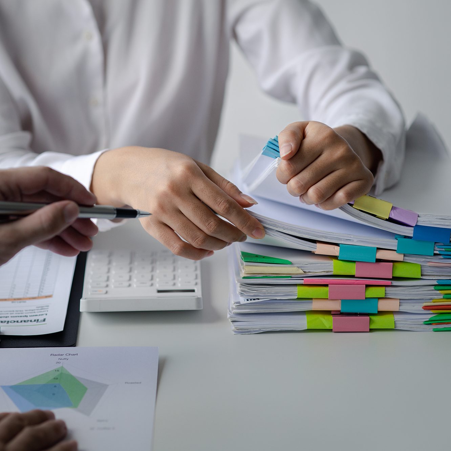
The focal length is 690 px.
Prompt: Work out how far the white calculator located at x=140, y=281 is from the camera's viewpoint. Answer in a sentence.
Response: By my estimate, the white calculator located at x=140, y=281 is 67.9 cm from the camera.

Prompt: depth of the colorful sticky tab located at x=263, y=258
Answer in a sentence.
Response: Relative to the camera, the colorful sticky tab located at x=263, y=258 sits at a depth of 63.7 cm.

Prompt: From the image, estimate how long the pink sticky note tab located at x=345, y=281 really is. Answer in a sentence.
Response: The length of the pink sticky note tab located at x=345, y=281 is about 8.1 cm.

